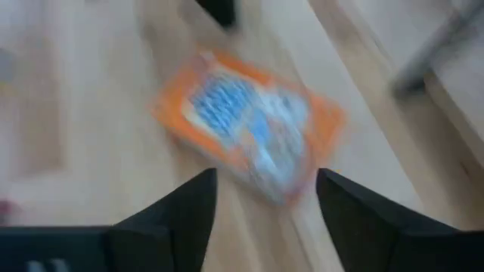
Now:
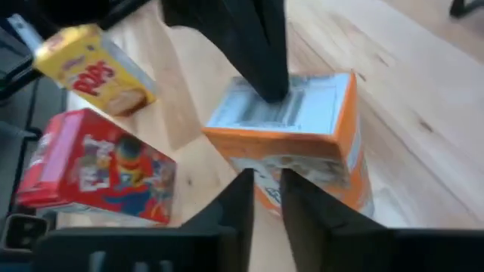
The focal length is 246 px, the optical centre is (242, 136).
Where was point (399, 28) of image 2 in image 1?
[342, 88]
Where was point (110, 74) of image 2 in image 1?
out of view
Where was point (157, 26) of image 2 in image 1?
out of view
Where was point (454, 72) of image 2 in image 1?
[379, 171]
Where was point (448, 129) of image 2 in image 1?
hidden
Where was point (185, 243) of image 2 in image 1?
on the gripper
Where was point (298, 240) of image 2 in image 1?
on the gripper
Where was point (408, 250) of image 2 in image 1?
on the gripper
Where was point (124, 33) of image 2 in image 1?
out of view
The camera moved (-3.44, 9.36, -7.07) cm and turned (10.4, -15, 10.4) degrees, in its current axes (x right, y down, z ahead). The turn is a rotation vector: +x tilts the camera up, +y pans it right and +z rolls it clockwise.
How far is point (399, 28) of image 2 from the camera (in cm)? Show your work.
In image 1: (342, 88)
Lens distortion: small
Without the rotation = (342, 88) rotated by (-10.4, 15, -10.4) degrees = (415, 104)
Disparity in y = 104 - 28 = 76 px
Pixels from centre = 104 - 136 = -32 px
Depth = (focal length × move down - pixels from centre × move ahead) / disparity = (246 × 9.36 - (-32) × (-7.07)) / 76 = (2302.56 - 226.24) / 76 = 2076.32 / 76 = 27.3 cm
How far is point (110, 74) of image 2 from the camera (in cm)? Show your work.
In image 1: out of view, so can't triangulate
Depth by eye ≈ 30.9 cm
